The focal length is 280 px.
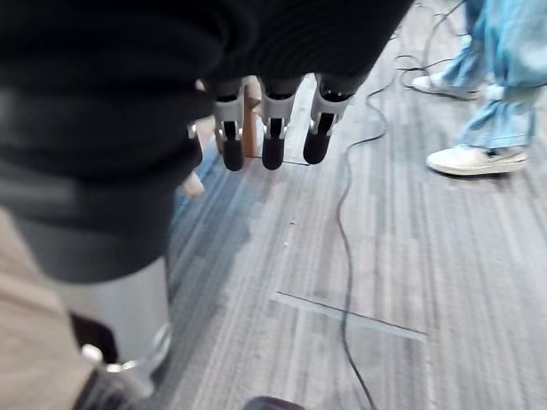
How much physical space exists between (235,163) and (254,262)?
55.4cm

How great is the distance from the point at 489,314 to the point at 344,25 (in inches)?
28.87

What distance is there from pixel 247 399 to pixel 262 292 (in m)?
0.22

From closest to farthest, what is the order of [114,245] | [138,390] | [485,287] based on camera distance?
[114,245]
[138,390]
[485,287]

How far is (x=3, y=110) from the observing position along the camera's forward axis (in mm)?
43

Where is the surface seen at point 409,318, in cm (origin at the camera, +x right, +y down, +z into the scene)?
(29.2, 24.3, 58.9)

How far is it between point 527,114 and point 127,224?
1.16 m

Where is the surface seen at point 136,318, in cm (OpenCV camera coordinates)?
(-3.7, 3.1, 7.4)

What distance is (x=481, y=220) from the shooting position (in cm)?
76.9

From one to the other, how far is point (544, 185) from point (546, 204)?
0.09 meters

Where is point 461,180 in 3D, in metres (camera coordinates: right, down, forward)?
(0.583, -0.074, 0.883)

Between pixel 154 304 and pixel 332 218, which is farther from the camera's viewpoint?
pixel 332 218

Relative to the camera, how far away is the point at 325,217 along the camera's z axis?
31.52 inches

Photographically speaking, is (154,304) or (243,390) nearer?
(154,304)

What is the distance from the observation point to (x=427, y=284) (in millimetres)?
644

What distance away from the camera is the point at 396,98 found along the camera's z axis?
1272 millimetres

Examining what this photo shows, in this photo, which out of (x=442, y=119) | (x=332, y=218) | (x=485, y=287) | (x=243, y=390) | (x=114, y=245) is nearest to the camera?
(x=114, y=245)

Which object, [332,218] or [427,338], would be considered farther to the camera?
[332,218]

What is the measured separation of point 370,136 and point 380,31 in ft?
3.55

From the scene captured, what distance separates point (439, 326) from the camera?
571 mm

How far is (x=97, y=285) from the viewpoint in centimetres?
6.1

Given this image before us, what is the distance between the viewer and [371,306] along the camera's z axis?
0.61 metres

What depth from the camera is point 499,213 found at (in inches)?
30.85
